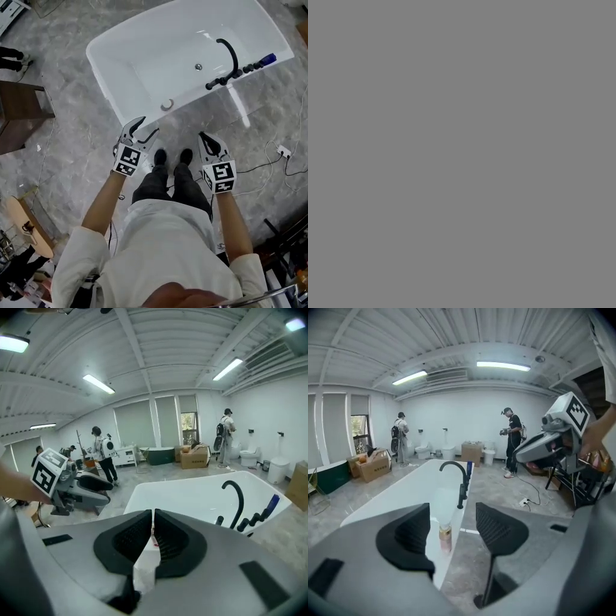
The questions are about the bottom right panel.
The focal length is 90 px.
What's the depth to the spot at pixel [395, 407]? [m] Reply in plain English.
Maybe 3.09 meters.
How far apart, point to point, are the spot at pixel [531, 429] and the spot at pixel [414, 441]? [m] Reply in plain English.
Roughly 4.95 meters.
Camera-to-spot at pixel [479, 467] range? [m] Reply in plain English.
Somewhere near 2.83 meters.
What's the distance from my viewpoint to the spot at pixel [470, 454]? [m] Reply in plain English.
Close to 2.76 meters.
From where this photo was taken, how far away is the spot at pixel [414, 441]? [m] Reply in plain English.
Close to 3.86 meters.
